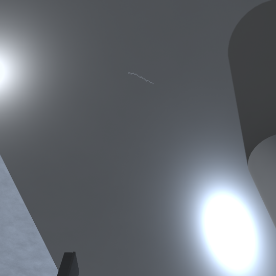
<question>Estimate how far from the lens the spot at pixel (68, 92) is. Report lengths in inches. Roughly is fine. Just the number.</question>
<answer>7</answer>
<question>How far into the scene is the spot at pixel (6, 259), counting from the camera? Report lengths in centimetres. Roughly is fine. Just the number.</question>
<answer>138</answer>
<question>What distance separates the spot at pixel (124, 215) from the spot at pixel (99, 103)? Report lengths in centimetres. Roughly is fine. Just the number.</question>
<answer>10</answer>
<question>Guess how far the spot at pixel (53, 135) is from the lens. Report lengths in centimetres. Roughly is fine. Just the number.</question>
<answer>20</answer>
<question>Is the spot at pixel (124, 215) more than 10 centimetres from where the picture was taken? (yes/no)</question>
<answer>yes</answer>
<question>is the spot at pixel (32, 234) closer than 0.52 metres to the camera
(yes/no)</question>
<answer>no</answer>
